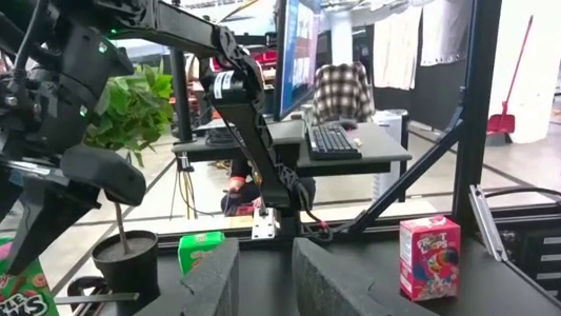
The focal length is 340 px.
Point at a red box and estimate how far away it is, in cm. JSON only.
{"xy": [429, 233], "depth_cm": 49.8}
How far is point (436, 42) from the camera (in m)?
4.40
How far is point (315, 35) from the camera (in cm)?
131.6
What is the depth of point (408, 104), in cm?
524.9
